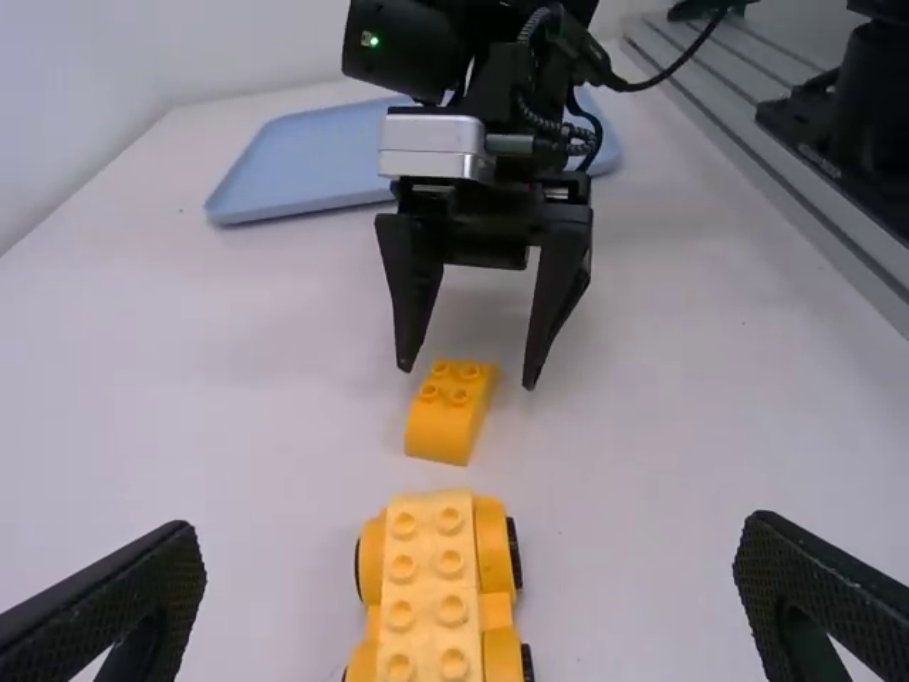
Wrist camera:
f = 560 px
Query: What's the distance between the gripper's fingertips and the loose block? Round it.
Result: 17 centimetres
